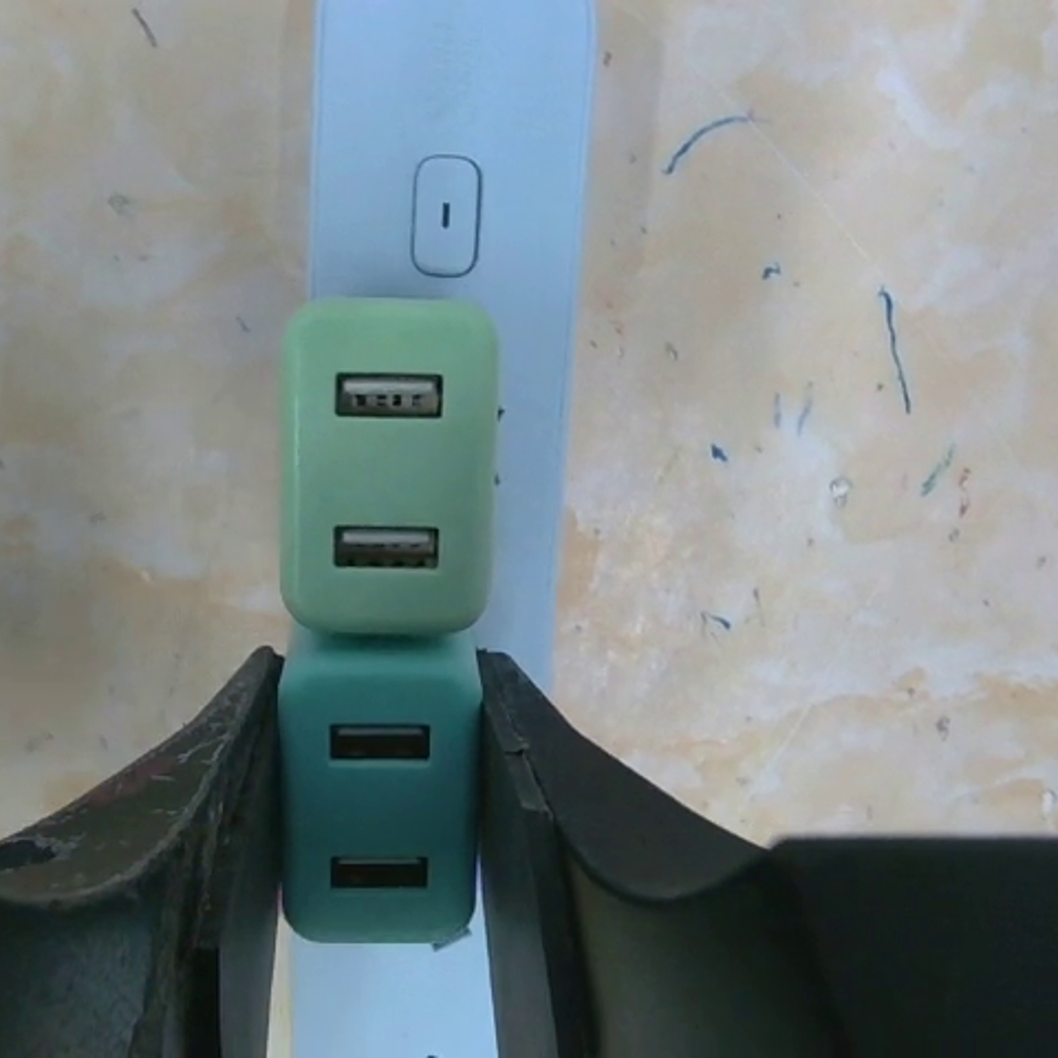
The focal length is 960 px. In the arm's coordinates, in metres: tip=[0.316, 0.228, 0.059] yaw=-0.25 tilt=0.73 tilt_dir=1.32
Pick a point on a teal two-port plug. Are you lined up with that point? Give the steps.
Teal two-port plug: pixel (378, 805)
Spot straight below the gripper: (391, 666)
Gap right in the image ≈ -0.001 m
Gap up in the image ≈ -0.011 m
Image right, in the arm's axes = (cos(yaw), sin(yaw)) = (cos(-0.25), sin(-0.25)) = (0.969, -0.247)
Image up, in the arm's axes = (-sin(yaw), cos(yaw)) = (0.247, 0.969)
Move = gap right · image right + gap up · image up = -0.001 · (0.969, -0.247) + (-0.011) · (0.247, 0.969) = (-0.004, -0.010) m
New position = tip + move = (0.316, 0.228) + (-0.004, -0.010) = (0.312, 0.218) m
Distance to move = √((-0.004)² + (-0.010)²) = 0.011 m
Lined up (within 0.02 m)? 0.011 < 0.02, so yes
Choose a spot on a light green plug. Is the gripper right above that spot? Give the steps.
Light green plug: pixel (389, 468)
Spot straight below the gripper: (391, 666)
Gap right in the image ≈ 0.000 m
Gap up in the image ≈ 0.033 m
Image right, in the arm's axes = (cos(yaw), sin(yaw)) = (cos(-0.25), sin(-0.25)) = (0.969, -0.247)
Image up, in the arm's axes = (-sin(yaw), cos(yaw)) = (0.247, 0.969)
Move = gap right · image right + gap up · image up = 0.000 · (0.969, -0.247) + 0.033 · (0.247, 0.969) = (0.008, 0.032) m
New position = tip + move = (0.316, 0.228) + (0.008, 0.032) = (0.324, 0.260) m
Distance to move = √(0.008² + 0.032²) = 0.033 m
Lined up (within 0.02 m)? 0.033 ≥ 0.02, so no
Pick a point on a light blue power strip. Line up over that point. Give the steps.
Light blue power strip: pixel (446, 133)
Spot straight below the gripper: (391, 666)
Gap right in the image ≈ 0.009 m
Gap up in the image ≈ 0.083 m
Image right, in the arm's axes = (cos(yaw), sin(yaw)) = (cos(-0.25), sin(-0.25)) = (0.969, -0.247)
Image up, in the arm's axes = (-sin(yaw), cos(yaw)) = (0.247, 0.969)
Move = gap right · image right + gap up · image up = 0.009 · (0.969, -0.247) + 0.083 · (0.247, 0.969) = (0.029, 0.078) m
New position = tip + move = (0.316, 0.228) + (0.029, 0.078) = (0.345, 0.306) m
Distance to move = √(0.029² + 0.078²) = 0.083 m
Lined up before moving (within 0.02 m)? 0.083 ≥ 0.02, so no
